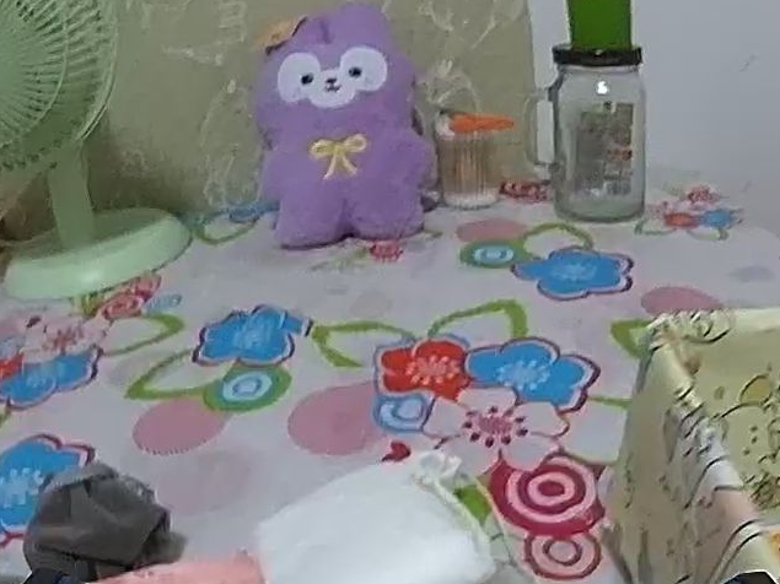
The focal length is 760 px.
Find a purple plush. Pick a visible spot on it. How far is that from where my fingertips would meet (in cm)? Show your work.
Where the fingertips would meet: at (405, 572), depth ≈ 12.9 cm
Purple plush: at (339, 125), depth ≈ 57.4 cm
Forward = object depth − fingertip depth = 57.4 − 12.9 = 44.5 cm
Right of the fingertips ≈ -4.8 cm
Down from the fingertips ≈ -22.4 cm
Straight-line distance = √(forward² + right² + down²) = √(44.5² + (-4.8)² + (-22.4)²) = 50.1 cm
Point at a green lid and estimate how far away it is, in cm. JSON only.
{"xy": [598, 20], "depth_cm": 52.3}
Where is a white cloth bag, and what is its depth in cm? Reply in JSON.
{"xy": [370, 567], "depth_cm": 23.1}
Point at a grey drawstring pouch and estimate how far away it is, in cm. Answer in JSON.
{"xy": [96, 520], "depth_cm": 27.0}
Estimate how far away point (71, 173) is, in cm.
58.5
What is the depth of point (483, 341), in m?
0.43
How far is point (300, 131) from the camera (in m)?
0.58
